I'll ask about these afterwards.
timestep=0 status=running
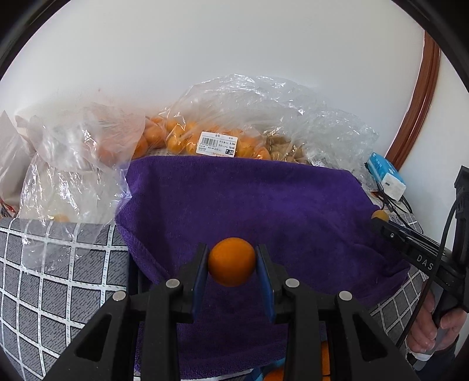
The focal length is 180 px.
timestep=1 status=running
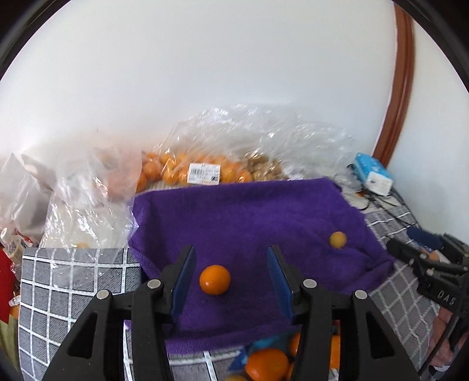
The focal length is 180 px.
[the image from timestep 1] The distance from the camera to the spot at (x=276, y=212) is two hundred eighty-four millimetres.
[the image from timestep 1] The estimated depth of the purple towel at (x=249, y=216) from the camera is two hundred seventy-one millimetres.
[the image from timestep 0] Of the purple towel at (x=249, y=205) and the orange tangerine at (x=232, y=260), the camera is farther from the purple towel.
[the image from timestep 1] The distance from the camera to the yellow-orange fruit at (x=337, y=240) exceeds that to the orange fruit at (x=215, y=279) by sixty millimetres.
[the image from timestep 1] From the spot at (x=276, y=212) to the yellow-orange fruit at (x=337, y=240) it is one hundred eight millimetres.
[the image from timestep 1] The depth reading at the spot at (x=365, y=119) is four hundred fourteen millimetres.
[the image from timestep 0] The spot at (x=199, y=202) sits one hundred ninety-seven millimetres from the camera.
